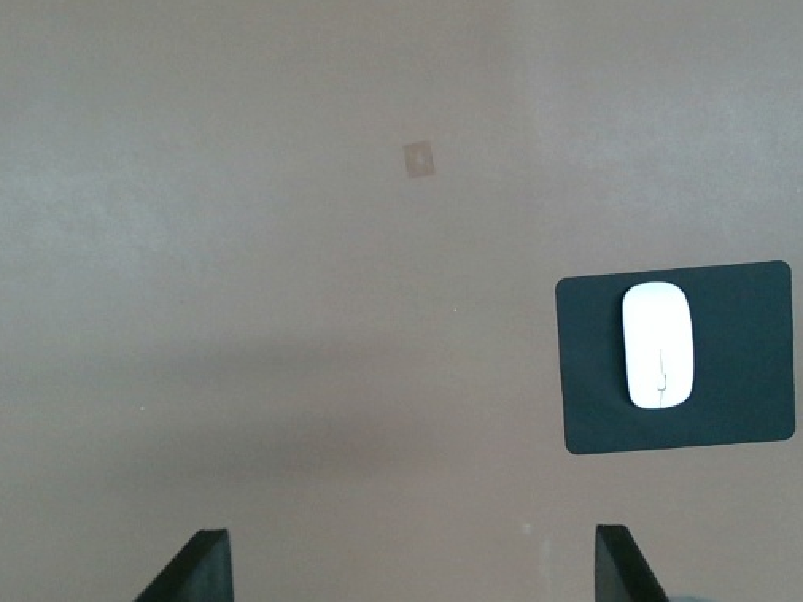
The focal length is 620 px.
need to line the fingers up with the mouse, which way, left or right? Answer: right
How far should I advance the hand so its fingertips are level with the mouse? Answer: 373mm
Vertical offset of the mouse w.r.t. gripper axis, gripper frame. Answer: up: 25mm
